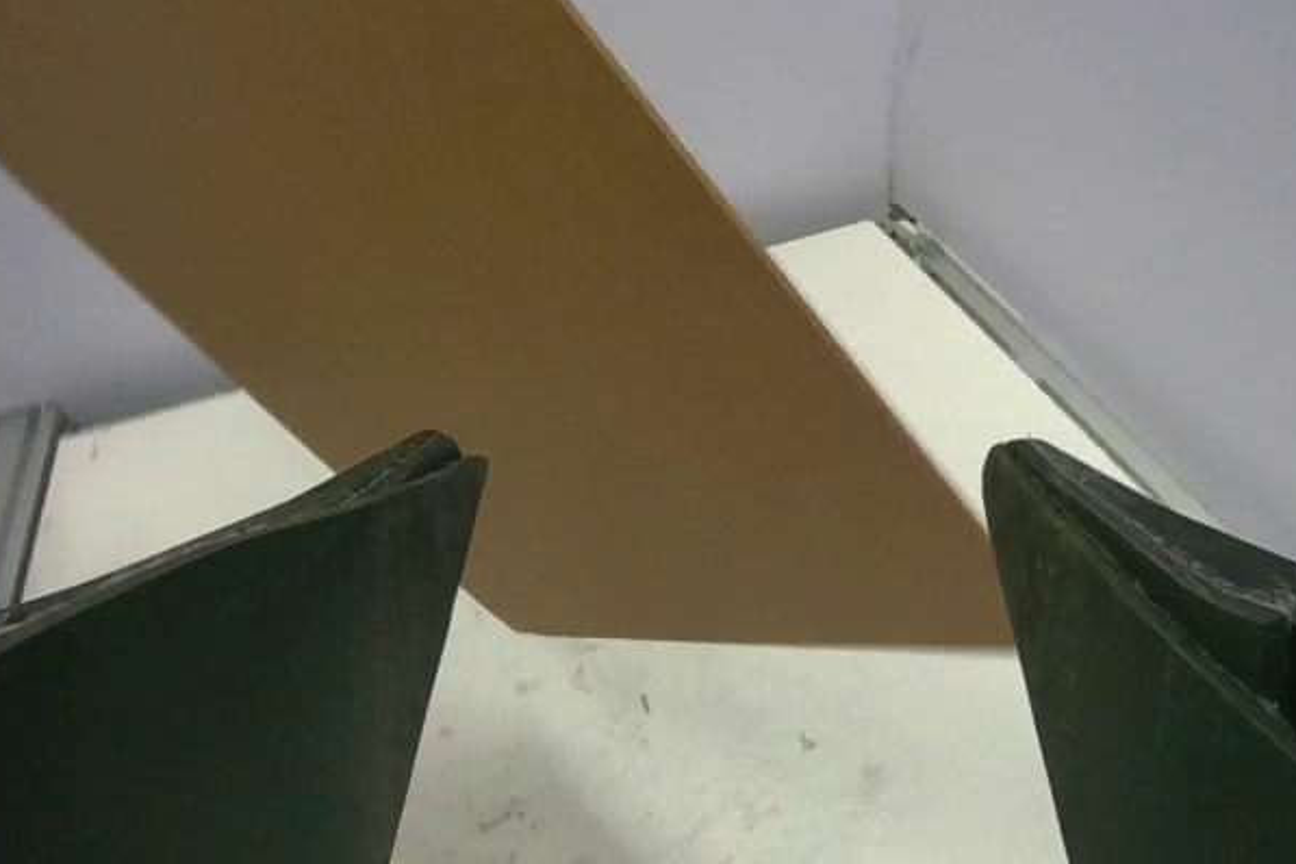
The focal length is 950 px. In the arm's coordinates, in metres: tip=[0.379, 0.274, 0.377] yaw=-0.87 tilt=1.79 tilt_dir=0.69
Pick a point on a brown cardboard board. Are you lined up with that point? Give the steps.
Brown cardboard board: pixel (233, 18)
Where the gripper would land if lowered vertically: below the picture
Error right in the picture ~ -0.127 m
Error up in the picture ~ 0.132 m
Picture right, in the arm's axes = (cos(yaw), sin(yaw)) = (cos(-0.87), sin(-0.87)) = (0.645, -0.764)
Picture up, in the arm's axes = (-sin(yaw), cos(yaw)) = (0.764, 0.645)
Move = error right * picture right + error up * picture up = -0.127 * (0.645, -0.764) + 0.132 * (0.764, 0.645) = (0.019, 0.182) m
Goal = tip + move = (0.379, 0.274) + (0.019, 0.182) = (0.398, 0.456) m
Length of the move = sqrt(0.019**2 + 0.182**2) = 0.183 m
Lined up (within 0.02 m)? 0.183 >= 0.02, so no
